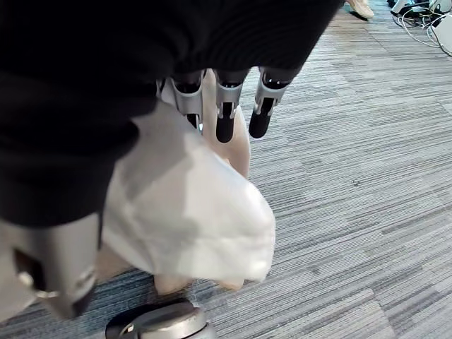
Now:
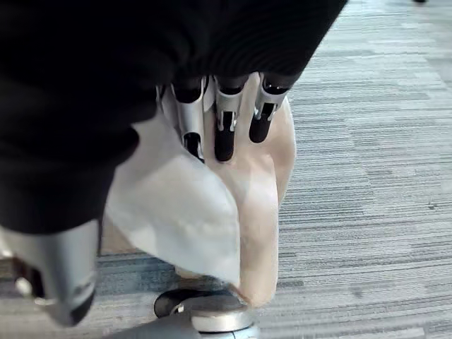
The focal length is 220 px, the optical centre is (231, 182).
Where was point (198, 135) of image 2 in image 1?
moved
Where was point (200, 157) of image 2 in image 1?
moved
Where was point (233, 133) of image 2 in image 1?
moved
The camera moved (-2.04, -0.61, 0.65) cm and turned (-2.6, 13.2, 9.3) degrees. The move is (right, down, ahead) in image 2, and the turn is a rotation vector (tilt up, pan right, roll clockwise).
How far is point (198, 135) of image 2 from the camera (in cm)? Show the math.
In image 1: it moved, so can't triangulate
Estimated depth ≈ 16.7 cm
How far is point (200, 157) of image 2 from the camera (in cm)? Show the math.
In image 1: it moved, so can't triangulate
Estimated depth ≈ 19.5 cm
